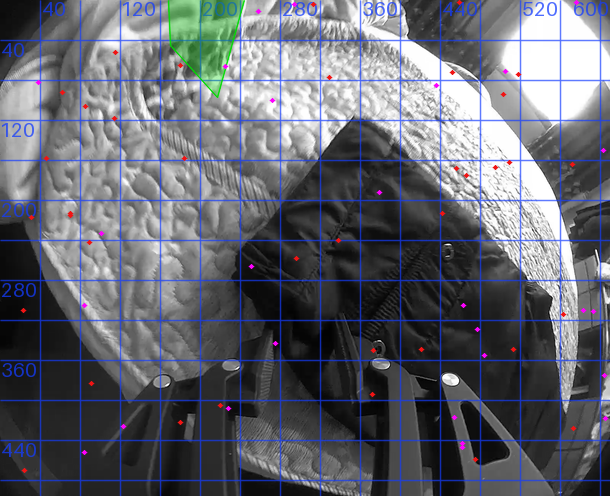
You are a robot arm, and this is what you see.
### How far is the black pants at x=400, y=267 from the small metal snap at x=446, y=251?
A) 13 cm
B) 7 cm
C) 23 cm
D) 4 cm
D

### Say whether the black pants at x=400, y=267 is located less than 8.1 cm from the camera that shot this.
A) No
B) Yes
A

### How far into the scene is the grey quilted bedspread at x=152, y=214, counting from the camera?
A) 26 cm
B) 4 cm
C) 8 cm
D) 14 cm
D

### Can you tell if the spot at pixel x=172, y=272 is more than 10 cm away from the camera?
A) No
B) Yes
B

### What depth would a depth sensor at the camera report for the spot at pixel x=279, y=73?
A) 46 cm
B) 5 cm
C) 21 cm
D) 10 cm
C

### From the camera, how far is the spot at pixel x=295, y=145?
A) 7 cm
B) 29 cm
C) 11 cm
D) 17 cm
D

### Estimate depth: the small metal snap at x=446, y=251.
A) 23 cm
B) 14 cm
B

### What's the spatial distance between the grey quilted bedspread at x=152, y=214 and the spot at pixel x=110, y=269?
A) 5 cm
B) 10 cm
A

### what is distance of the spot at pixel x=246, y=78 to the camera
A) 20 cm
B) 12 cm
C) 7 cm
A

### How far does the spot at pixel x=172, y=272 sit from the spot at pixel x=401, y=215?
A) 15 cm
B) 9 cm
A

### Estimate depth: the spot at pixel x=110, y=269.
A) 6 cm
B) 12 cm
B

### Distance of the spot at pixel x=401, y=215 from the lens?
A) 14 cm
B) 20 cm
A

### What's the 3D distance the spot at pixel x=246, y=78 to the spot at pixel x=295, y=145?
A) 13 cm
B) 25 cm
A

